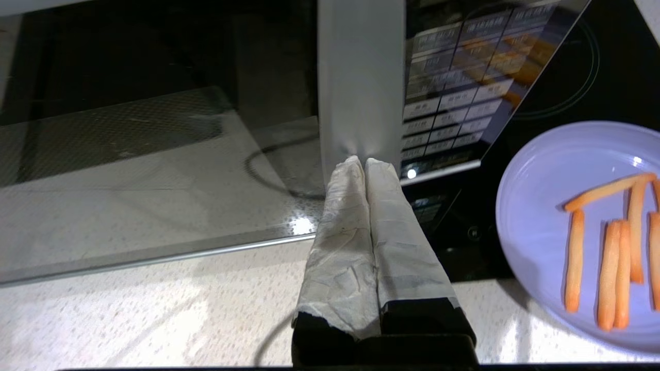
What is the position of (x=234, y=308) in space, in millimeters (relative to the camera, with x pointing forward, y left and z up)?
(322, 93, -115)

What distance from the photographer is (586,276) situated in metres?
0.28

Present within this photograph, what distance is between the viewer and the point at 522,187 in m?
0.31

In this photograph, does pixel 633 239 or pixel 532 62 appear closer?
pixel 532 62

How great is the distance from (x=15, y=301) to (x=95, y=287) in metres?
0.09

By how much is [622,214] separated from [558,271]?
0.261ft

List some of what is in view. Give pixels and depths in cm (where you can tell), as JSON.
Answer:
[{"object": "plate", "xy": [541, 206], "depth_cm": 30.6}, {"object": "silver strip", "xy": [361, 77]}]

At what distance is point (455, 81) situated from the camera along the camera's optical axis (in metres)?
0.19

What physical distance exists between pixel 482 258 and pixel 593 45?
11.14 inches

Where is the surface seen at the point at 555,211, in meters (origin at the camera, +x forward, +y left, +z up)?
(0.303, -0.204, -0.019)

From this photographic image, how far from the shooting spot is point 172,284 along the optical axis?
33.9cm

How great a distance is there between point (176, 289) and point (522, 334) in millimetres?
324

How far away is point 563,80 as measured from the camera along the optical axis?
0.36m

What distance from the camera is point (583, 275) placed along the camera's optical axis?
11.08 inches

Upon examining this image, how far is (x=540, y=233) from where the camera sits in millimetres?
298

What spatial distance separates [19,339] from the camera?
338 millimetres

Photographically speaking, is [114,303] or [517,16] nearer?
[517,16]

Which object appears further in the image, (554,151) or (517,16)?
(554,151)
